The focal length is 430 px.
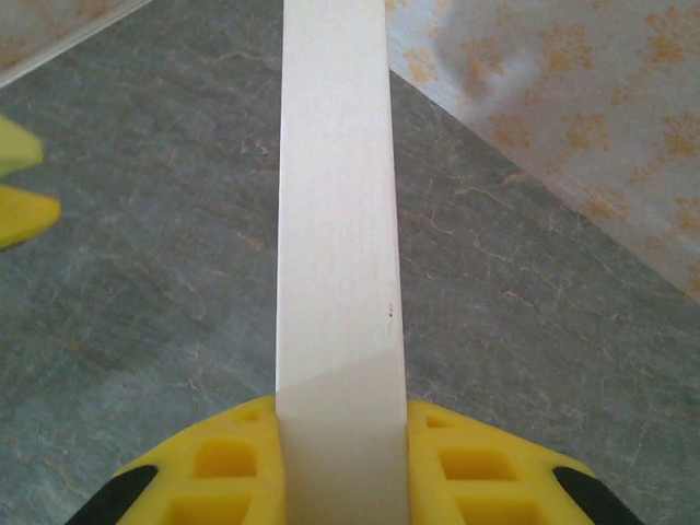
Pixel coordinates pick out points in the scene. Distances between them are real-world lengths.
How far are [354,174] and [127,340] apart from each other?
0.421m

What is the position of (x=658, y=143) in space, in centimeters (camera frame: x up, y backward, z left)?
(11.3, -41.5, -29.8)

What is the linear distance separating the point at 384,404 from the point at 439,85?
546 millimetres

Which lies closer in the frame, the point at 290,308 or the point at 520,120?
the point at 290,308

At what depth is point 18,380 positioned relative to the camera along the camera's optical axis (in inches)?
16.29

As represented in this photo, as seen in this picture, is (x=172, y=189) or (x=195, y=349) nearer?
(x=195, y=349)

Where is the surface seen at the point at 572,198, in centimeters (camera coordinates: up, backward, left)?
(7.6, -53.3, -27.4)

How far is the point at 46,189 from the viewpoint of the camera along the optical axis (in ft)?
1.598

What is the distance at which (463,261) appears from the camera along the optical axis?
0.499 metres

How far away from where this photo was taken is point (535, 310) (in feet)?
1.592

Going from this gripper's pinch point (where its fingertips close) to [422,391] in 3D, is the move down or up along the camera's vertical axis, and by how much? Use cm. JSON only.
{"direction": "down", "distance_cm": 10.2}

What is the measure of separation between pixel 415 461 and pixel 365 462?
0.018 m

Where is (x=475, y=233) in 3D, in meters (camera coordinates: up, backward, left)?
(0.031, -0.514, -0.145)

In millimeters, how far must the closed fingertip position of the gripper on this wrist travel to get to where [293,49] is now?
91

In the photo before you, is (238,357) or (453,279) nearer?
(238,357)

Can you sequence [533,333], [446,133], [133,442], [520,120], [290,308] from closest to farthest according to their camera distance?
[290,308]
[133,442]
[533,333]
[520,120]
[446,133]

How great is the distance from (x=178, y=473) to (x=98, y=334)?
44.4cm

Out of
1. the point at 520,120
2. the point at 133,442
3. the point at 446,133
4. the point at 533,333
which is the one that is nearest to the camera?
the point at 133,442

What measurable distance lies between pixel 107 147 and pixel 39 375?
269 mm

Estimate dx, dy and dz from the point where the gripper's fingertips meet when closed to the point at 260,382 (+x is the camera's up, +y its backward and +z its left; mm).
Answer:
(-90, -339, 95)

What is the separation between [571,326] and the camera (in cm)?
48.2

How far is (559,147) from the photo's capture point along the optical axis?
495 millimetres

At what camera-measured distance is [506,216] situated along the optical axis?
1.728ft

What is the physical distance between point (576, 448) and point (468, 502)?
1.515 ft

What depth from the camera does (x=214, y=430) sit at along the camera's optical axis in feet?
0.242

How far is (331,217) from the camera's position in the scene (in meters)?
0.097

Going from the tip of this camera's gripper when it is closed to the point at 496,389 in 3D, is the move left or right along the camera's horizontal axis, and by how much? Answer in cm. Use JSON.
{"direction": "right", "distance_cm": 14.9}
